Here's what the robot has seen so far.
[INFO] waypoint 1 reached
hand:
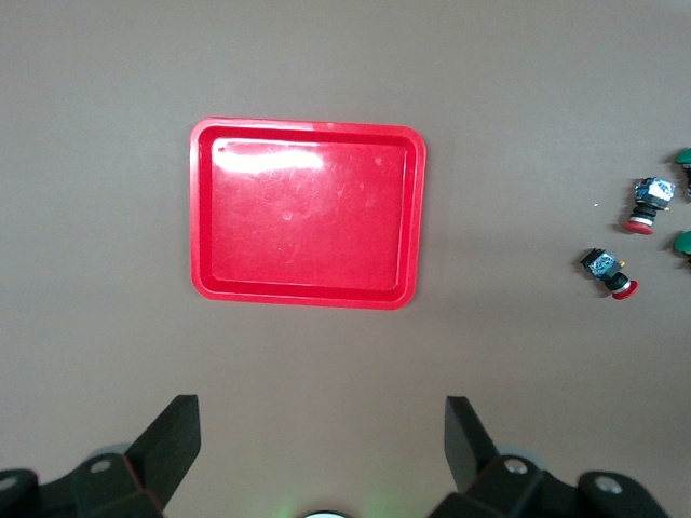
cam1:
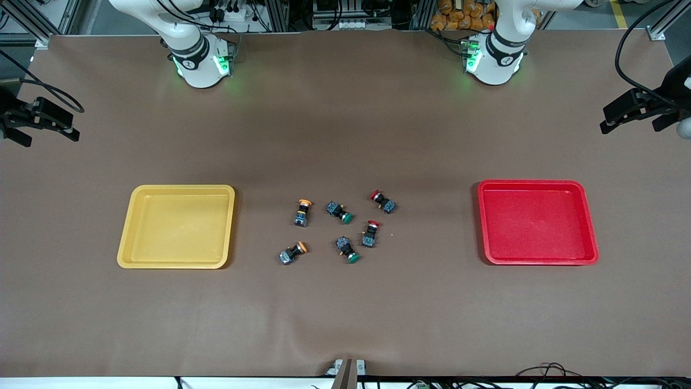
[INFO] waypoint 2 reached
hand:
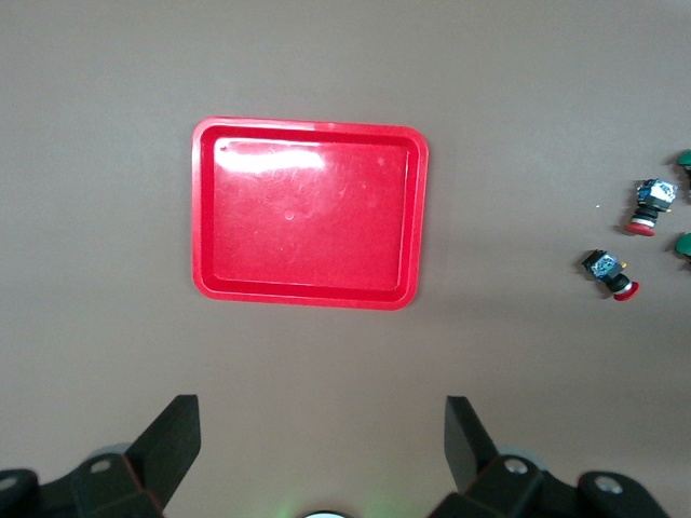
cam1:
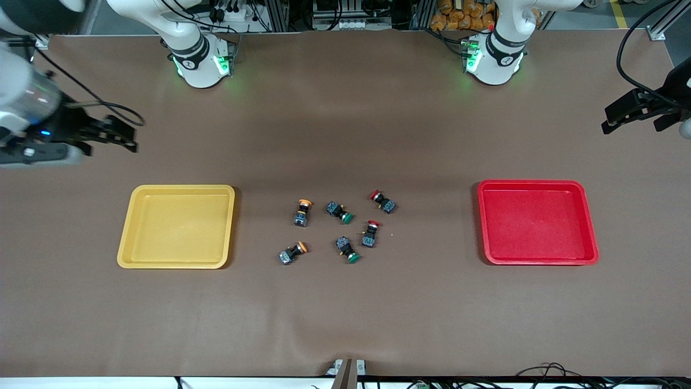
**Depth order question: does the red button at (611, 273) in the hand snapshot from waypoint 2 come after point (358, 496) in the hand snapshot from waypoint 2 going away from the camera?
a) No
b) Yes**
a

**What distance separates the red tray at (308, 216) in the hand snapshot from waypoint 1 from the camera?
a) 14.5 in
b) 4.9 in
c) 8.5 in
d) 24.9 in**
d

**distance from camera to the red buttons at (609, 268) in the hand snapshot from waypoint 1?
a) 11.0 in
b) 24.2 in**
b

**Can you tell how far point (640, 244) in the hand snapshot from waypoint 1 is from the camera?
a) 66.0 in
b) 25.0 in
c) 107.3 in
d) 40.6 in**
b

